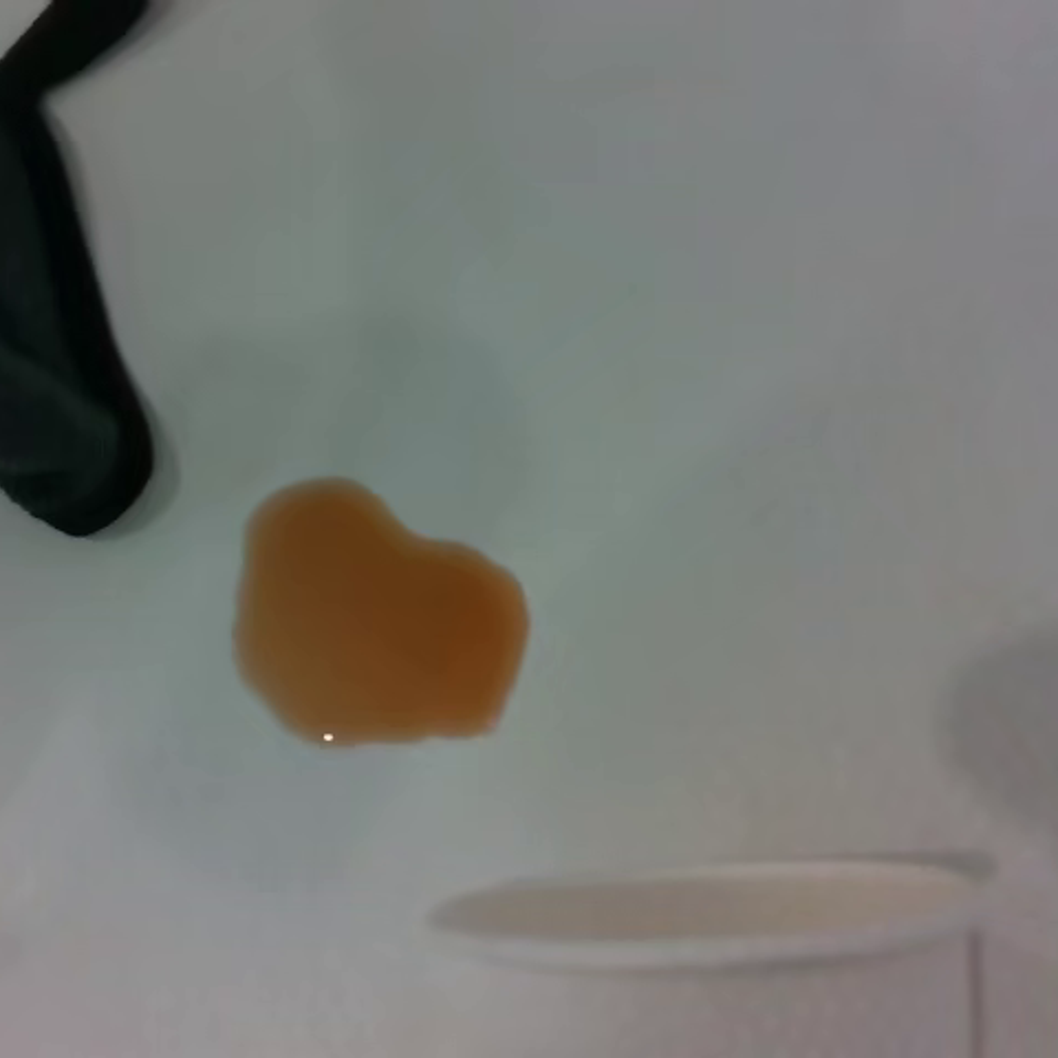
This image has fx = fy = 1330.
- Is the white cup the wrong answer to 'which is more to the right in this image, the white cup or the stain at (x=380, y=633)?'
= no
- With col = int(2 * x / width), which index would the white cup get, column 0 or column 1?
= column 1
